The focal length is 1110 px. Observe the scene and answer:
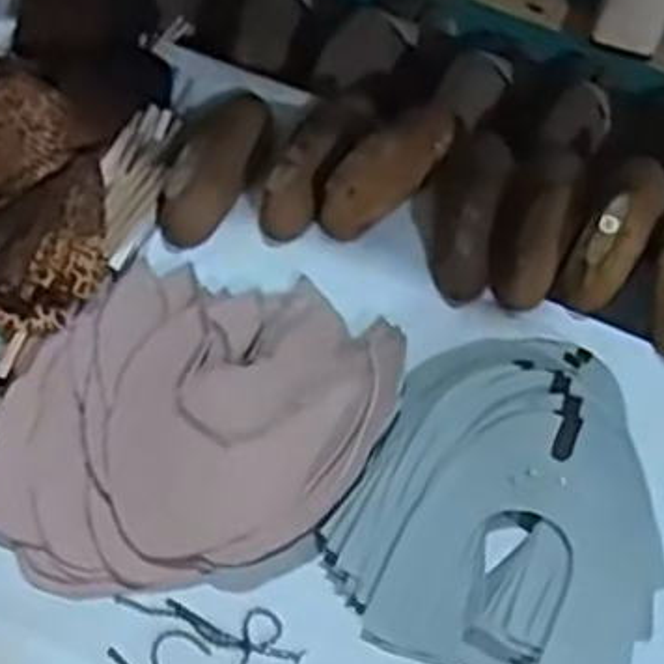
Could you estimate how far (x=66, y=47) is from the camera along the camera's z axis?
887mm

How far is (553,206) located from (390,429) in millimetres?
210

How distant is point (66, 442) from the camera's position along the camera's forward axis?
0.73m

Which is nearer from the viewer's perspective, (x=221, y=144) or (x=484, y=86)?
(x=221, y=144)

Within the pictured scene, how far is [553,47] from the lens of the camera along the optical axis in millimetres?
1119

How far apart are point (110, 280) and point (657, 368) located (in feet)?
1.26

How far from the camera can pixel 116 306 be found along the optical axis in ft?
2.56

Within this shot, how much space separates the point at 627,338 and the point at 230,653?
354mm

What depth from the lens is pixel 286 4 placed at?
3.397ft

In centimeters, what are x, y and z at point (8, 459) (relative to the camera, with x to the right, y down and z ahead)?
(-21.1, 8.4, 72.8)

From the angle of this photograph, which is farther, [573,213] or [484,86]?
[484,86]

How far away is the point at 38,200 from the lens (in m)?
0.77

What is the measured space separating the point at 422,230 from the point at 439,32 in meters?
0.34

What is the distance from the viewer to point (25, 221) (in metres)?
0.76

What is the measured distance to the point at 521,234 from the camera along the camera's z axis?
2.571 ft

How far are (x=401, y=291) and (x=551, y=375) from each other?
0.551 feet

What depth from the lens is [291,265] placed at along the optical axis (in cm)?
82.2

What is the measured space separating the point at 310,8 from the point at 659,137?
33.8 cm

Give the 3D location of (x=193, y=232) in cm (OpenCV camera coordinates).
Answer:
(-10.1, -7.1, 83.9)

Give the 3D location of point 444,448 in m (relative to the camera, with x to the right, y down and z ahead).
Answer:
(0.070, 0.072, 0.680)
